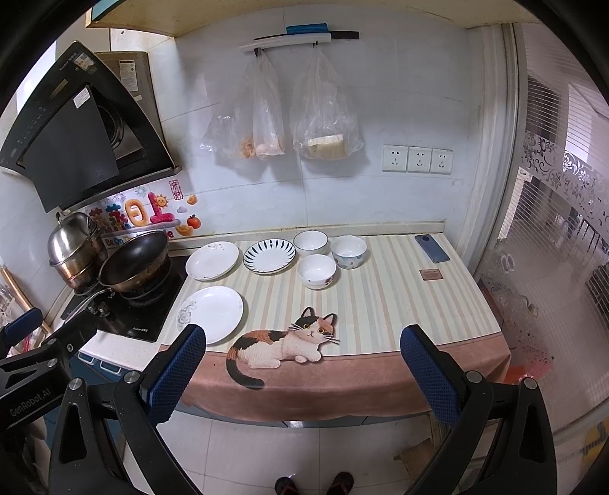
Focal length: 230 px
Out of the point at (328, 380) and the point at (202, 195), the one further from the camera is the point at (202, 195).
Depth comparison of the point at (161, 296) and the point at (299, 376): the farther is the point at (161, 296).
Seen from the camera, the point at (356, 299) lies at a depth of 625 mm.
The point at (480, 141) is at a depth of 565 mm.
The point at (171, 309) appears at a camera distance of 641 mm.
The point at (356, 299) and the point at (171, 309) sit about 556 mm from each other.
